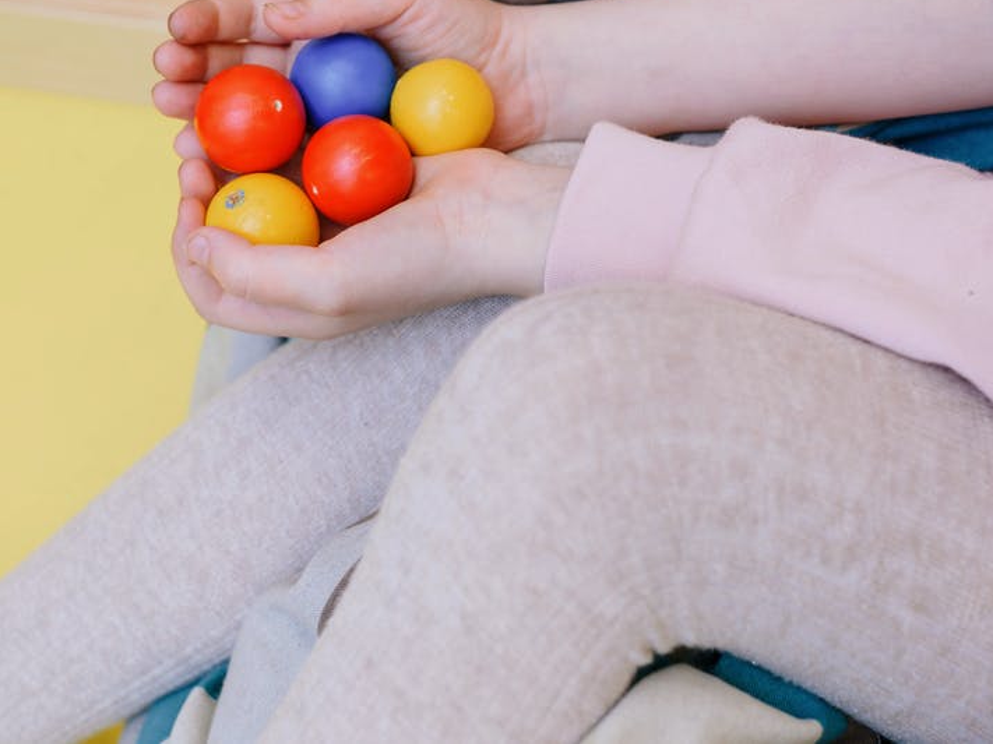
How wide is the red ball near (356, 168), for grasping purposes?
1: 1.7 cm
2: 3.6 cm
2
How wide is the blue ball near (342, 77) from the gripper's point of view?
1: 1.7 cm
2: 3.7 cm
2
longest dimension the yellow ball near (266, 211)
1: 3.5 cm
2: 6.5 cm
1
